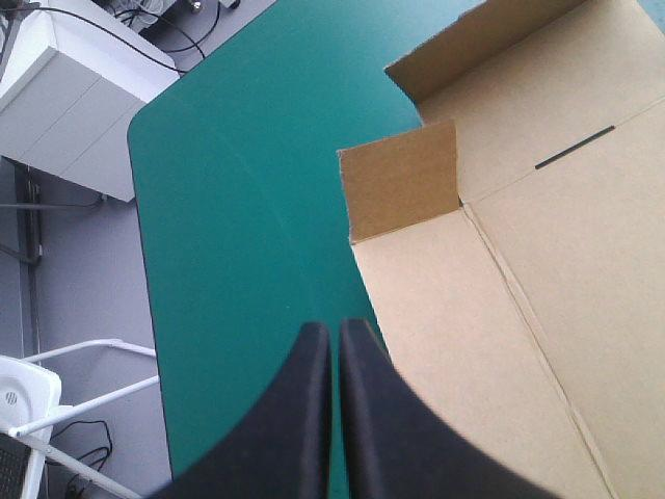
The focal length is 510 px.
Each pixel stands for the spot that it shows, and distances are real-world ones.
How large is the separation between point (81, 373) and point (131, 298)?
306mm

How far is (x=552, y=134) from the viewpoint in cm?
39.3

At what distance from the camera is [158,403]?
1.523m

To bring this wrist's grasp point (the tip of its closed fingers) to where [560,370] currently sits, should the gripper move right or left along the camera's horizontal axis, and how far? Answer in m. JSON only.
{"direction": "right", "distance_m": 0.155}

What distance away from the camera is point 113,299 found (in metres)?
1.716

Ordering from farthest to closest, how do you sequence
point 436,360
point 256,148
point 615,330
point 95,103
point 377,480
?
point 95,103
point 256,148
point 436,360
point 615,330
point 377,480

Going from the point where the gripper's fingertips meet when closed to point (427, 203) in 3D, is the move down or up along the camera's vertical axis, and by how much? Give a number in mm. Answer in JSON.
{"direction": "up", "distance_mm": 48}

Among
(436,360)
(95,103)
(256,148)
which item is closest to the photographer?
(436,360)

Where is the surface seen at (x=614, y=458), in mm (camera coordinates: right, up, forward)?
(177, -146, 321)

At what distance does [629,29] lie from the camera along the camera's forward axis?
38.5 cm

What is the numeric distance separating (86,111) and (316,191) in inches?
46.78

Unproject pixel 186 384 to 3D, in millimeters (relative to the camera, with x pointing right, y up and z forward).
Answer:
(-142, -161, 517)

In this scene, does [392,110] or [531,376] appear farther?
[392,110]

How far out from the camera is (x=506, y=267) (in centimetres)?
38.5

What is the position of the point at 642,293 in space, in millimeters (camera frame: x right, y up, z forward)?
(203, -45, 336)

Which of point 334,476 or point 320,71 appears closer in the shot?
point 334,476

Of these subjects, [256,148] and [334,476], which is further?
[256,148]

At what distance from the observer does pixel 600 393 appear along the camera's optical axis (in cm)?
33.4

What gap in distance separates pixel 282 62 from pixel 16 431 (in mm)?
1000

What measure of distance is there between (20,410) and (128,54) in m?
1.011

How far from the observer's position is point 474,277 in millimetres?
395

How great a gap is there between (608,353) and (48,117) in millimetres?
1472

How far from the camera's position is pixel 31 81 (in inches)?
51.42

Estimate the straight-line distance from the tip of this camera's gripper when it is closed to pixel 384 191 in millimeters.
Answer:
272

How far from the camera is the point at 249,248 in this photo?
52.0cm

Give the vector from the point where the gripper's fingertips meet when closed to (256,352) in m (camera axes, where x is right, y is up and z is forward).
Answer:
(-0.069, -0.090, 0.363)

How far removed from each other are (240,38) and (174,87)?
111mm
